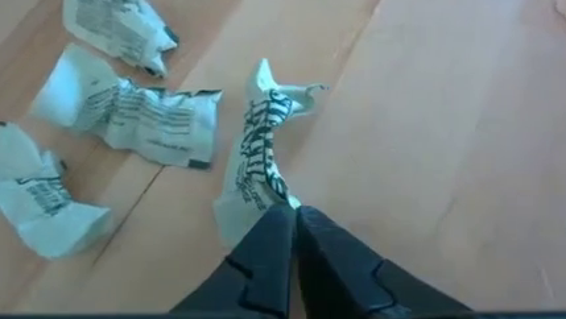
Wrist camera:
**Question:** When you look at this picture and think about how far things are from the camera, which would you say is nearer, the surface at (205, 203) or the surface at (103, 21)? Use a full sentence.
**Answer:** Looking at the surface at (205, 203) and the surface at (103, 21), the camera sits closer to the surface at (205, 203).

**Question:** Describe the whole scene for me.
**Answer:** Crumpled, pale wrappers with dark printing lie on a light wooden surface. Most are grouped toward the left, and the right side is mostly clear. The dark tips of a gripper reach in from the bottom edge, close to one of the wrappers.

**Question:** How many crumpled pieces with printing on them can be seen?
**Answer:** Four

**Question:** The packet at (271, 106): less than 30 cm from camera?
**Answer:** Yep

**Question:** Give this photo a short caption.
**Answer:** Crumpled wrappers on a wooden surface

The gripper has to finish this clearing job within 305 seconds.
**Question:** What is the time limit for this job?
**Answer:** The time limit is 305 seconds.

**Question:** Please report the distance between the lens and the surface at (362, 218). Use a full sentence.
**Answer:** Along the camera's viewing axis, the surface at (362, 218) is 11.0 cm out.

